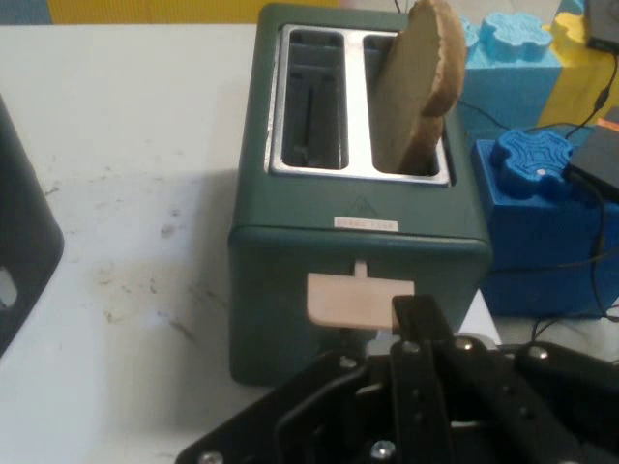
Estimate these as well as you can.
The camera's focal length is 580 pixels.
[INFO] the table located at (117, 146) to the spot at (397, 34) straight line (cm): 28.5
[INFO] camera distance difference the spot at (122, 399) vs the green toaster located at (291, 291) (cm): 7.6
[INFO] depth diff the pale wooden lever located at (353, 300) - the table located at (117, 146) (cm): -26.6
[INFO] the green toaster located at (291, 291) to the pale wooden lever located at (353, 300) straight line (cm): 4.3
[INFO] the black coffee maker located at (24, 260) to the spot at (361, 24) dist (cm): 27.1
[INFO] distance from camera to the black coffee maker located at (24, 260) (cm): 39.0
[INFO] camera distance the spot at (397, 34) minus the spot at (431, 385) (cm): 24.3
